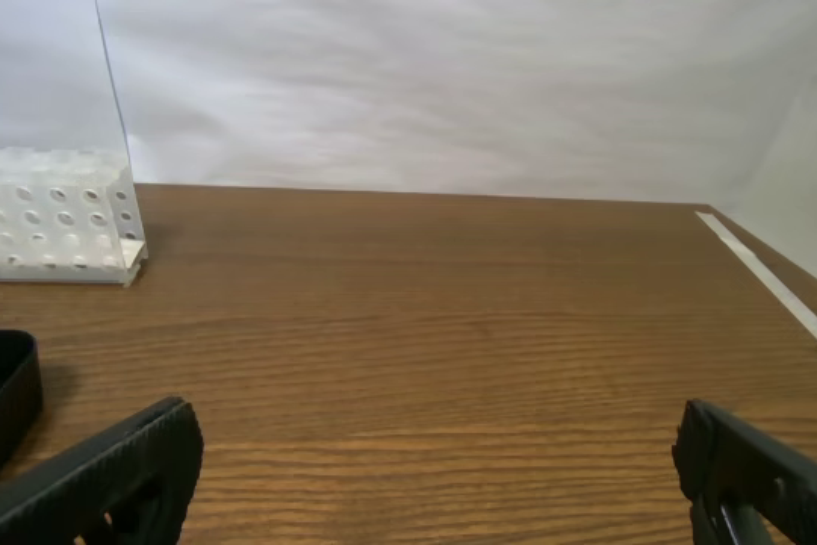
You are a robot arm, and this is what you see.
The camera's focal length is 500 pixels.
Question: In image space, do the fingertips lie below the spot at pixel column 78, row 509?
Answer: no

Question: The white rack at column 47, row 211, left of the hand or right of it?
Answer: left

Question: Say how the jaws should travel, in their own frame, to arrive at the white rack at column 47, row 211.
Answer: left 29.8 cm, down 5.8 cm and forward 27.0 cm

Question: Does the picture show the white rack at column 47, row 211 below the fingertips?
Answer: no

